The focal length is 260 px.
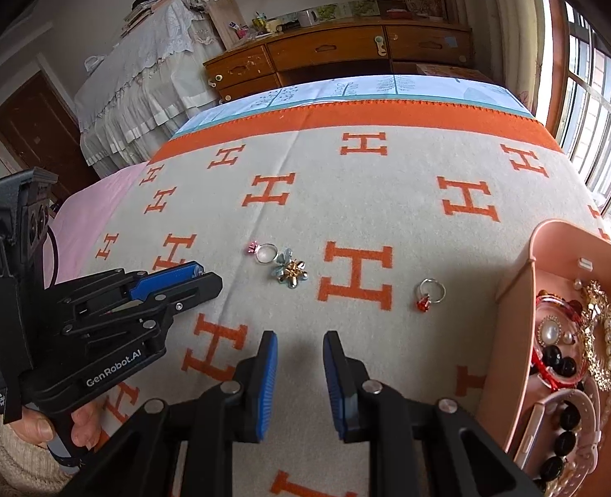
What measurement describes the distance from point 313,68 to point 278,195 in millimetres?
1015

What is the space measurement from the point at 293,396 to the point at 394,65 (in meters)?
1.106

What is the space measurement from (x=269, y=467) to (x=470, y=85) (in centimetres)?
53.2

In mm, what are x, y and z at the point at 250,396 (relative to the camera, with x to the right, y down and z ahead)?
(-18, 48, 72)

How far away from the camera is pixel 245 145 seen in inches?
12.04

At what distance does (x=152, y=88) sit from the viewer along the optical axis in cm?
98.6

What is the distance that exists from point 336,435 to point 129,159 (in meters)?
1.953

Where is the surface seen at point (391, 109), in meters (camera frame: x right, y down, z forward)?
(0.108, -0.177, 0.272)

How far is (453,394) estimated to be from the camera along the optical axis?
3.92 inches

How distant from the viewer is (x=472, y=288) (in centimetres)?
12.9

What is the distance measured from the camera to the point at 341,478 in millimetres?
89

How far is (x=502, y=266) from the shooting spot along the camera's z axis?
13.0 centimetres

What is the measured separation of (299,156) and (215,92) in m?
1.244

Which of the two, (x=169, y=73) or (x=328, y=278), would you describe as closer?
(x=328, y=278)

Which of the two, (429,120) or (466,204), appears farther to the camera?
(429,120)

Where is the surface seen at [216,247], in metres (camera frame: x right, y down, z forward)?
(-0.075, -0.002, 0.208)

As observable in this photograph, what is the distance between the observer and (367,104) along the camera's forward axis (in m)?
0.292

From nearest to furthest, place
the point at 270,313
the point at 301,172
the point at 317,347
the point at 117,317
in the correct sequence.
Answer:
the point at 117,317
the point at 317,347
the point at 270,313
the point at 301,172

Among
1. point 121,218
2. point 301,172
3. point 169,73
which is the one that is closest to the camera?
point 301,172

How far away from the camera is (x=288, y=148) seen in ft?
0.883

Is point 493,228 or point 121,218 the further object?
point 121,218

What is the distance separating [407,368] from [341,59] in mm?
1105

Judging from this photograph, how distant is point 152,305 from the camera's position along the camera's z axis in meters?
0.120
